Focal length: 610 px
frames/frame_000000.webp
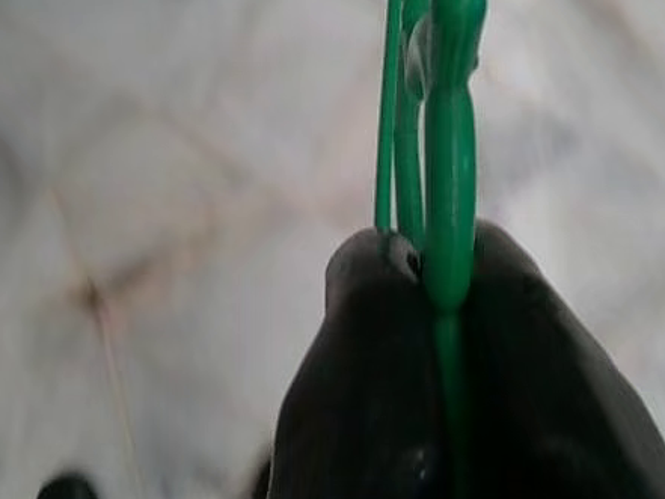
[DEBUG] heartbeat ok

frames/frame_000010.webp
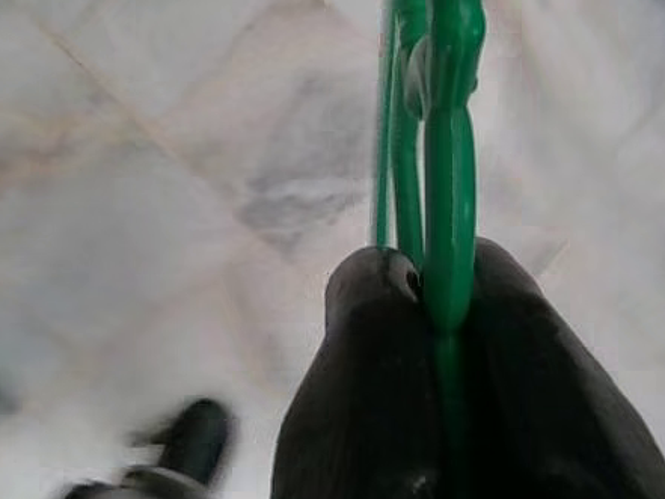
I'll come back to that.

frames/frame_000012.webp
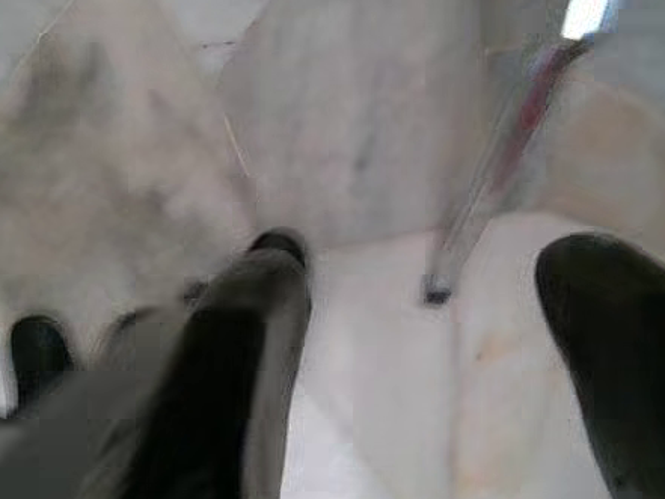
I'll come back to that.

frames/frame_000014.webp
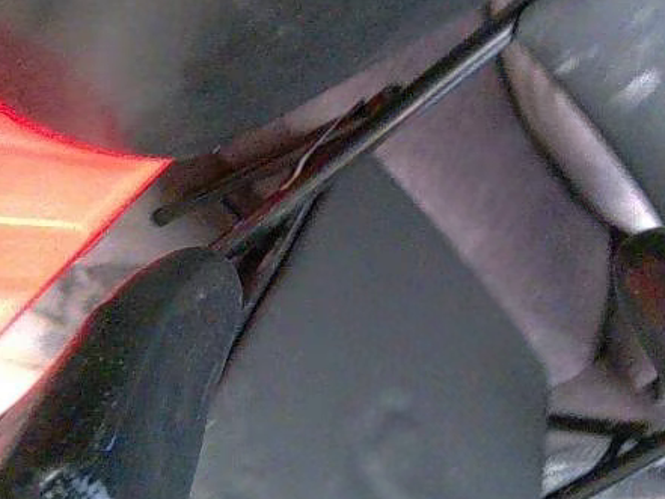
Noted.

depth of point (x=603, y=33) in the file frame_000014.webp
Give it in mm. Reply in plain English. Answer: It's roughly 396 millimetres from the lens.
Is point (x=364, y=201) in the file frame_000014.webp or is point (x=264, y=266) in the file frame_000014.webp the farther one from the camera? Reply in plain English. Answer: Point (x=364, y=201) in the file frame_000014.webp sits farther back.
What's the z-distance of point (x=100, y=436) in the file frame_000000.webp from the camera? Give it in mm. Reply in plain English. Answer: 661 millimetres from the camera.
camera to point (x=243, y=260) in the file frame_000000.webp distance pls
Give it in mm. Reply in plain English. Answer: It's about 690 millimetres away.
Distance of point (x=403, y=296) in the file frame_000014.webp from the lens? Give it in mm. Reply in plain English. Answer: I'd estimate 545 millimetres.
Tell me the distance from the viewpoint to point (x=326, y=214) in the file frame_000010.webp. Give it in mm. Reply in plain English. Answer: The depth is 679 millimetres.
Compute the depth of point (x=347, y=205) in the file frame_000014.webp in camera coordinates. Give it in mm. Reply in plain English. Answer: Point (x=347, y=205) in the file frame_000014.webp sits about 524 millimetres away.
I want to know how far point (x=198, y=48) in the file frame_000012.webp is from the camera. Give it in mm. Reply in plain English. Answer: That's 620 millimetres.
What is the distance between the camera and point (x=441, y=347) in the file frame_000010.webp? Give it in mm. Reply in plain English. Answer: Somewhere near 68 millimetres.
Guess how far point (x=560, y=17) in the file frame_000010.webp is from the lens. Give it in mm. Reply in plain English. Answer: 738 millimetres from the camera.
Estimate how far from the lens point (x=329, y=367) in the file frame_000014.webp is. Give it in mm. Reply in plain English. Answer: About 456 millimetres.
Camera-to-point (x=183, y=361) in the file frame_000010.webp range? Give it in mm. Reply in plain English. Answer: 649 millimetres.
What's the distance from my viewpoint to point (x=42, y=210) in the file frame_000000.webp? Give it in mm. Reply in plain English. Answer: Roughly 743 millimetres from the viewpoint.
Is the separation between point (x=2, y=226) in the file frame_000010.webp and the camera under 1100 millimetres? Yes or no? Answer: Yes
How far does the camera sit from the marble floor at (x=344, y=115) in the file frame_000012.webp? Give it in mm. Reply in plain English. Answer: About 624 millimetres from the camera.
